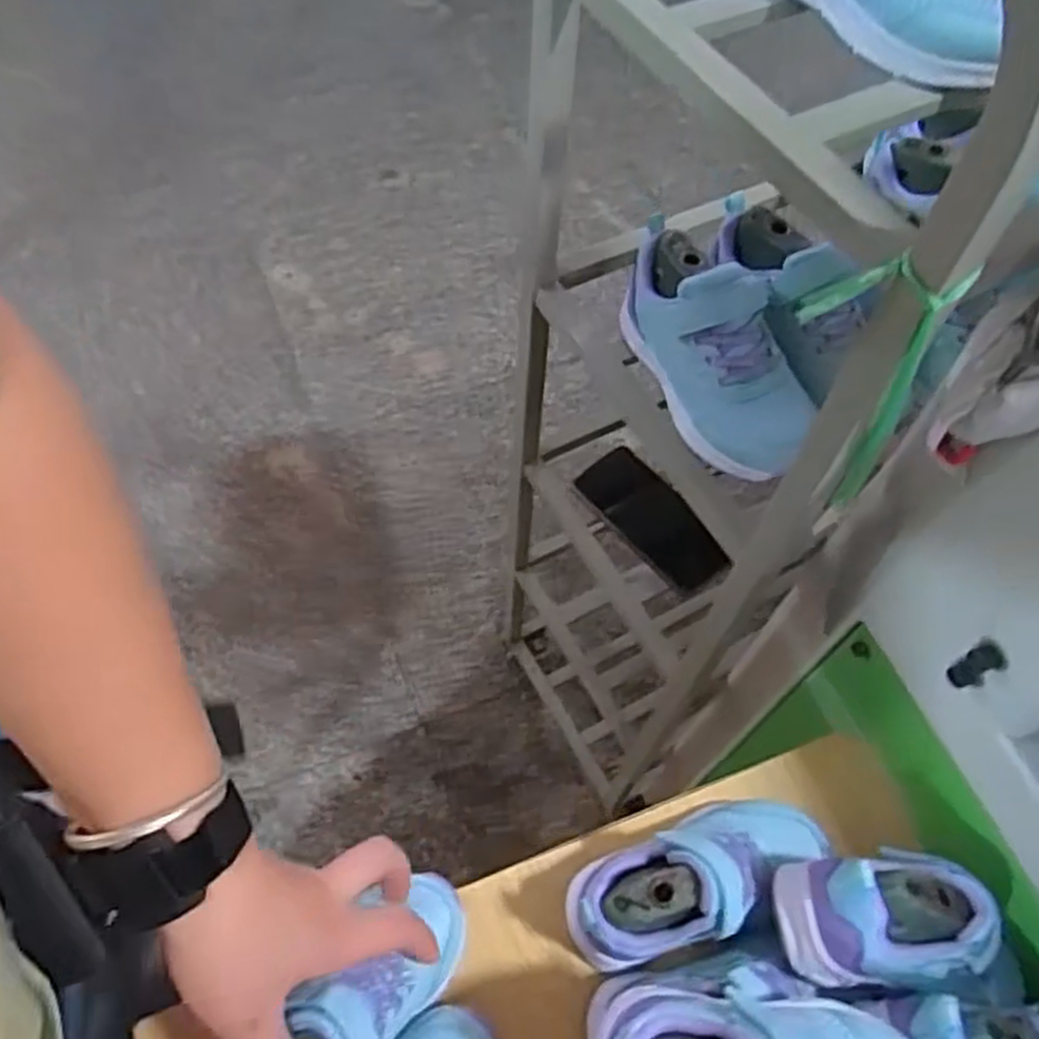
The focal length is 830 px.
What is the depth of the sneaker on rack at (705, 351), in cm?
54.0
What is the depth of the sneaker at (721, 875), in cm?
46.2
